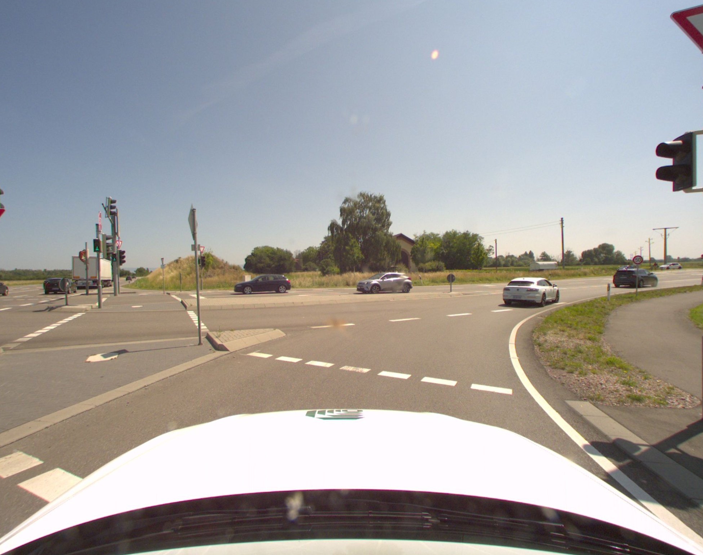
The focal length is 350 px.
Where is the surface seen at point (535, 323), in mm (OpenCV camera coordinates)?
(6079, 1512, 12123)

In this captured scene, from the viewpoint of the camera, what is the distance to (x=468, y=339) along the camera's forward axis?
895cm

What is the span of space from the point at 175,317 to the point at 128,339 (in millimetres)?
4494

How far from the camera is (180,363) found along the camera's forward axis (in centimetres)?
586

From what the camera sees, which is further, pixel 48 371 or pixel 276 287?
pixel 276 287

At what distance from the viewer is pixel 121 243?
28.2 meters

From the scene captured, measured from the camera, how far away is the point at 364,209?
6447 cm

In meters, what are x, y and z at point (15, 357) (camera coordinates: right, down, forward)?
(-6.30, 1.47, 6.16)

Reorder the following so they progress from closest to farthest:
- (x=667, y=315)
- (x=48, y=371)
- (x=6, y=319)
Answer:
1. (x=48, y=371)
2. (x=6, y=319)
3. (x=667, y=315)

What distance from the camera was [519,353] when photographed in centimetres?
737

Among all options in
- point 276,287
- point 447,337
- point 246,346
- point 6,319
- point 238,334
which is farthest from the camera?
point 276,287

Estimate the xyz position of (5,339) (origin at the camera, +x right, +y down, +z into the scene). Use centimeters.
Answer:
(-843, 149, 800)

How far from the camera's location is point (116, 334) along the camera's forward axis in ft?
29.3

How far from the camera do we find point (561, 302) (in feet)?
65.5

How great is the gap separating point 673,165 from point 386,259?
223 feet

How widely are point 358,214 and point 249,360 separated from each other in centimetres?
6216

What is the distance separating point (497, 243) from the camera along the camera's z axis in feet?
206

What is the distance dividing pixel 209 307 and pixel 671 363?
15.3 meters

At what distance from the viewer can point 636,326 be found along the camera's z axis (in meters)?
12.9

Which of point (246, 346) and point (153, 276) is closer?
point (246, 346)

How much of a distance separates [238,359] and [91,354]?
3.06 metres

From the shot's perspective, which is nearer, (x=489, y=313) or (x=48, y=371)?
(x=48, y=371)

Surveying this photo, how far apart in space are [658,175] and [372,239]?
2231 inches
